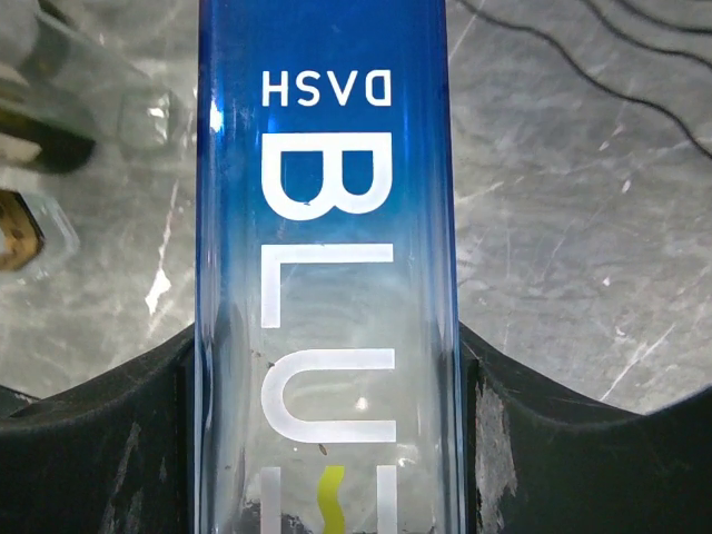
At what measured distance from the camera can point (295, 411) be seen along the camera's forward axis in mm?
104

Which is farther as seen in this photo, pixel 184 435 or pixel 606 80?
pixel 606 80

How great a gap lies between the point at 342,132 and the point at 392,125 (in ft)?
0.038

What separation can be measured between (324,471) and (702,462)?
77mm

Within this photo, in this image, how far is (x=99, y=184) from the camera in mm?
417

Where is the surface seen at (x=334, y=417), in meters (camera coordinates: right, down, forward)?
(-0.005, 0.032, 0.104)

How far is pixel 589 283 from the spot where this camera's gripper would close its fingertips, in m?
0.253

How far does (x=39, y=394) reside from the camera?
431 mm

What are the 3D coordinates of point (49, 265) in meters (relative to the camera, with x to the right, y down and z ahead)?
(-0.264, -0.001, 0.413)

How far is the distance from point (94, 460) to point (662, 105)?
38.3 cm

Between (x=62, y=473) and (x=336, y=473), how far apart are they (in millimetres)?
55

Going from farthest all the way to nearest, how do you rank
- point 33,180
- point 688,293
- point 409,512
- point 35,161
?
1. point 33,180
2. point 35,161
3. point 688,293
4. point 409,512

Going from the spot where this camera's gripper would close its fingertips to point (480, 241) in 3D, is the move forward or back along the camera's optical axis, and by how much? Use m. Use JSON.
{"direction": "forward", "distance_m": 0.203}

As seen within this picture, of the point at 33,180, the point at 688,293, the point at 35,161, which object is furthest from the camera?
the point at 33,180

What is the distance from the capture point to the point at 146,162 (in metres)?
0.407

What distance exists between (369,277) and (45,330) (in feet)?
1.416

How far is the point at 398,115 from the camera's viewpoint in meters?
0.110

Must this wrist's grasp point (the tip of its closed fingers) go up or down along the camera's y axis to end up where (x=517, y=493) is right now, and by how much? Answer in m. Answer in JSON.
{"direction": "down", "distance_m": 0.017}

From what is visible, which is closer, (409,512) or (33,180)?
(409,512)

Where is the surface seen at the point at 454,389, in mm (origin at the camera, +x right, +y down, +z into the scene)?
(21, 27, 105)

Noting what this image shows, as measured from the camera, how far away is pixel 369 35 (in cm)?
11.3

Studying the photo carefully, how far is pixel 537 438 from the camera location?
65mm

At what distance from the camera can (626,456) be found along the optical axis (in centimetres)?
4.6

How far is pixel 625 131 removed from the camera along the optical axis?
33.1 centimetres

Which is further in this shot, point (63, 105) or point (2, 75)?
point (63, 105)

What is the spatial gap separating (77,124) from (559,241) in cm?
39.3

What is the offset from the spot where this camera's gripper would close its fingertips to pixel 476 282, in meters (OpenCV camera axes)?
(0.093, -0.007, 0.203)
